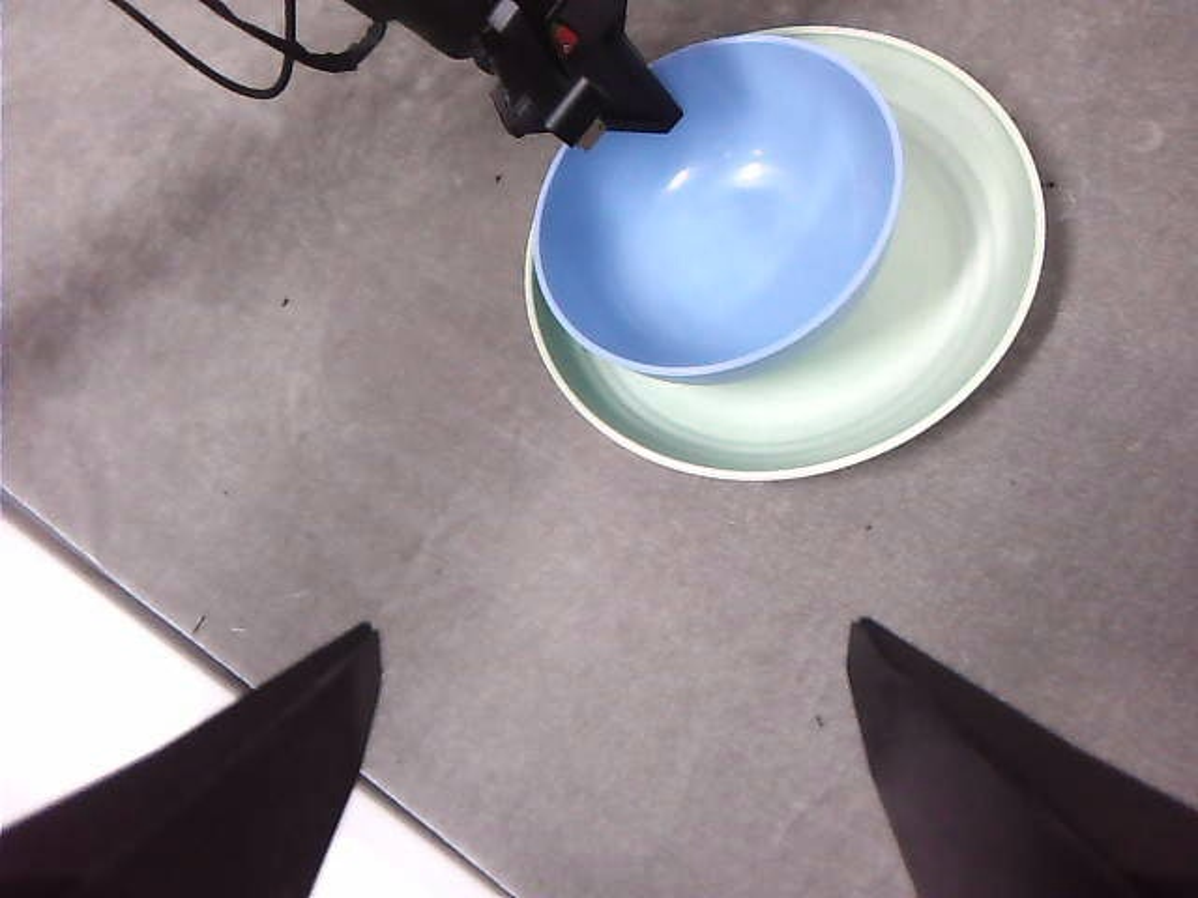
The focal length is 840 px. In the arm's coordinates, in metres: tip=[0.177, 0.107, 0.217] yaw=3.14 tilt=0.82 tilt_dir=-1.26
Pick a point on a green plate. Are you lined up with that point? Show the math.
Green plate: at (901, 356)
Going straight down, the gripper lands at: (785, 742)
Gap right in the image ≈ 0.056 m
Gap up in the image ≈ 0.142 m
Image right, in the arm's axes = (cos(yaw), sin(yaw)) = (cos(3.14), sin(3.14)) = (-1.000, 0.002)
Image up, in the arm's axes = (-sin(yaw), cos(yaw)) = (-0.002, -1.000)
Move = gap right × image right + gap up × image up = 0.056 × (-1.000, 0.002) + 0.142 × (-0.002, -1.000) = (-0.056, -0.142) m
Target = tip + move = (0.177, 0.107) + (-0.056, -0.142) = (0.121, -0.035) m
Distance to move = √((-0.056)² + (-0.142)²) = 0.153 m
Lined up (within 0.02 m)? 0.153 ≥ 0.02, so no
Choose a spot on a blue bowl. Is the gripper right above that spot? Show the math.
Blue bowl: at (701, 244)
Going straight down, the gripper lands at: (785, 742)
Gap right in the image ≈ -0.019 m
Gap up in the image ≈ 0.202 m
Image right, in the arm's axes = (cos(yaw), sin(yaw)) = (cos(3.14), sin(3.14)) = (-1.000, 0.002)
Image up, in the arm's axes = (-sin(yaw), cos(yaw)) = (-0.002, -1.000)
Move = gap right × image right + gap up × image up = -0.019 × (-1.000, 0.002) + 0.202 × (-0.002, -1.000) = (0.019, -0.202) m
Target = tip + move = (0.177, 0.107) + (0.019, -0.202) = (0.196, -0.095) m
Distance to move = √(0.019² + (-0.202)²) = 0.203 m
Lined up (within 0.02 m)? 0.203 ≥ 0.02, so no
